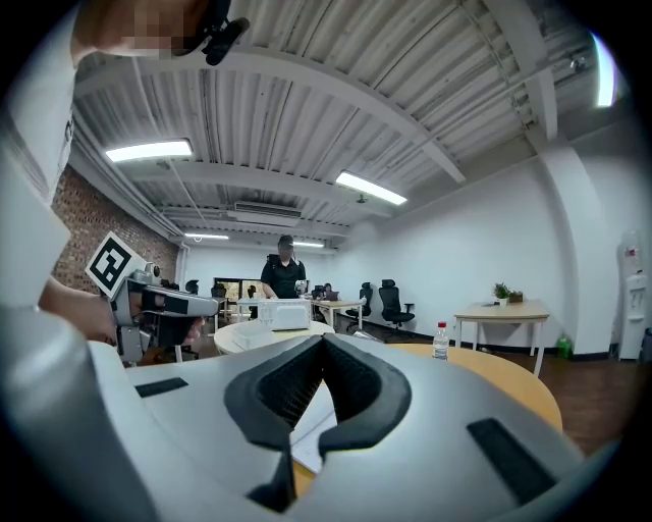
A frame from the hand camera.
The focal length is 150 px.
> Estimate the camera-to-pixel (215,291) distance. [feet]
14.0 feet
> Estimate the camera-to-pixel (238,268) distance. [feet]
15.5 feet
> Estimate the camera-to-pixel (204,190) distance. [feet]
8.3 feet
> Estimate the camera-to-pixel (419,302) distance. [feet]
8.8 feet
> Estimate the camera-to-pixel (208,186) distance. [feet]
8.0 feet
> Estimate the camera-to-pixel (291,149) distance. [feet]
6.2 feet
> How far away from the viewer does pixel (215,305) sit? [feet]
0.6 feet
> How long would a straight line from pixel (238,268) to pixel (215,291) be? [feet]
3.4 feet
